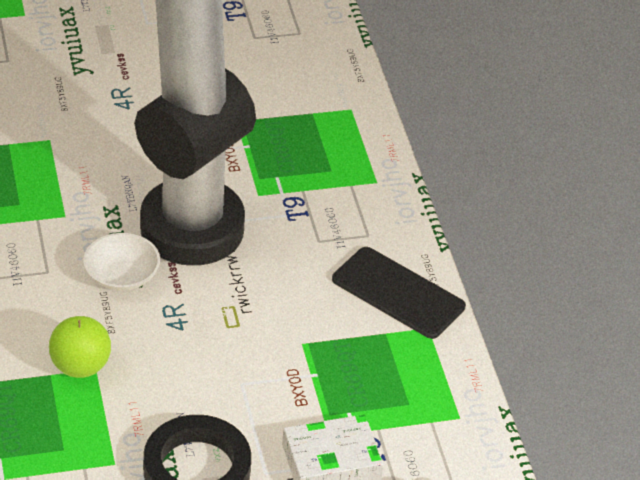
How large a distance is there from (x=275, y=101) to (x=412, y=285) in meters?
0.359

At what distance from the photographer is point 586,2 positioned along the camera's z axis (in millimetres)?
3953

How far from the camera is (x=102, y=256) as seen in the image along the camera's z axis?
243.9cm

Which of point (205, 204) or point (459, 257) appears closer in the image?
point (205, 204)

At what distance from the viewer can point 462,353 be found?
2.381 metres

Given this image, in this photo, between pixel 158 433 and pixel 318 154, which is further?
pixel 318 154

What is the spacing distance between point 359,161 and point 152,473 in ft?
1.860

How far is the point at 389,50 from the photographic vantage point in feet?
12.520

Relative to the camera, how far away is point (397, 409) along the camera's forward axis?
91.19 inches

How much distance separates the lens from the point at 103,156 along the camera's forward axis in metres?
2.574

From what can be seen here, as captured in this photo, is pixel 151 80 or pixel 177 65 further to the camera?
pixel 151 80

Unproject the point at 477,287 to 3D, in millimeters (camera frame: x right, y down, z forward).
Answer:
(253, 76, 3406)

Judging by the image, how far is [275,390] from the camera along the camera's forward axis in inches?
91.51

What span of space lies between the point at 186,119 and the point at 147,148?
0.266 feet

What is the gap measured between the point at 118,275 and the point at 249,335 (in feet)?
0.565

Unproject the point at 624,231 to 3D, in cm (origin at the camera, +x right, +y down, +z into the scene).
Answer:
(50.6, -1.4, 352.1)

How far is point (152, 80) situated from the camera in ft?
8.791
